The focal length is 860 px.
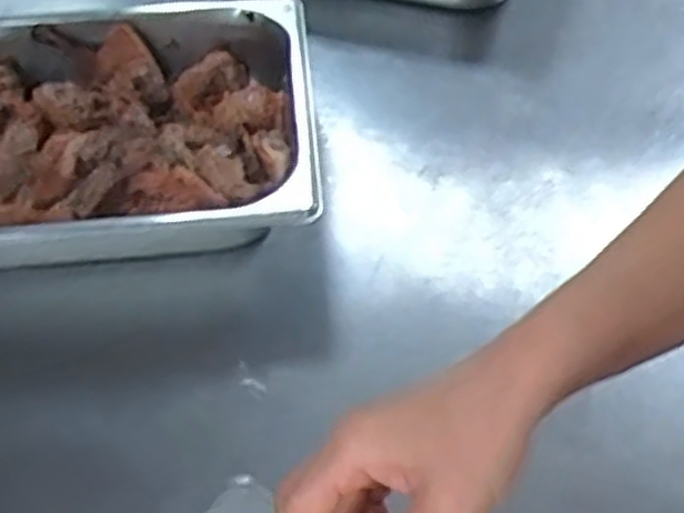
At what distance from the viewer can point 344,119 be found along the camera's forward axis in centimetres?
72.0

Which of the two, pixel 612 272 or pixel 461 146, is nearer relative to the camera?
pixel 612 272

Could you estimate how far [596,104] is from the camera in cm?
73.7

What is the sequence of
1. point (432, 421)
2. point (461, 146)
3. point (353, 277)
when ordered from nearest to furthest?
point (432, 421)
point (353, 277)
point (461, 146)

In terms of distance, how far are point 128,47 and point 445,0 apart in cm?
31.0

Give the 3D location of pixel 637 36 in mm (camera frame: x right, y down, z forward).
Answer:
(277, -206, 803)

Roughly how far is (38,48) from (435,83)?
34.1cm

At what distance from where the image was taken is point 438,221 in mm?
654

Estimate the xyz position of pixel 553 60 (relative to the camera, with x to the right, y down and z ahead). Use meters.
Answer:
(0.192, -0.178, 0.782)

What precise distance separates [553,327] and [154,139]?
390 millimetres

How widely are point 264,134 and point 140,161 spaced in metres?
0.10

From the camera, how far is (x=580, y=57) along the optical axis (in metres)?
0.78

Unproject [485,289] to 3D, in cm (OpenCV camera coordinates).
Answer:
(10.3, 2.3, 61.2)

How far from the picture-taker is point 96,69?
737mm

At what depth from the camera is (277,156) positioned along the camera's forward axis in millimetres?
633

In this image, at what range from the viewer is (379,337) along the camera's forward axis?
0.59 metres

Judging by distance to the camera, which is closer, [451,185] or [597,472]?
[597,472]

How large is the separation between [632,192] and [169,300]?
0.36 metres

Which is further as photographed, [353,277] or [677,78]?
[677,78]

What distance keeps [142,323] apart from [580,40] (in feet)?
1.57

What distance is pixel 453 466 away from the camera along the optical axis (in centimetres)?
35.3

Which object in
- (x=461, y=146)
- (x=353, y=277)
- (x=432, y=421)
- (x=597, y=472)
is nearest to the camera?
(x=432, y=421)

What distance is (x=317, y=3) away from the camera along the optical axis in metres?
0.82
